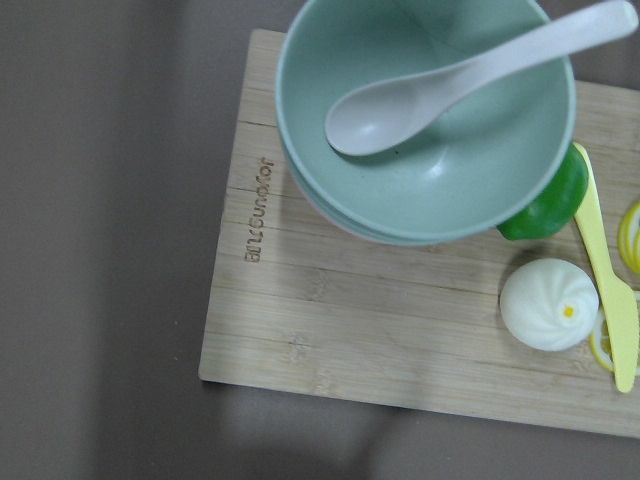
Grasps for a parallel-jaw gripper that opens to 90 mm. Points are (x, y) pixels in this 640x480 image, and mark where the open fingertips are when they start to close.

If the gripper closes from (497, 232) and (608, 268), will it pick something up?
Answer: No

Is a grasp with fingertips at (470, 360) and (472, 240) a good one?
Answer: No

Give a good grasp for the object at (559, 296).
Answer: [[520, 358], [559, 244]]

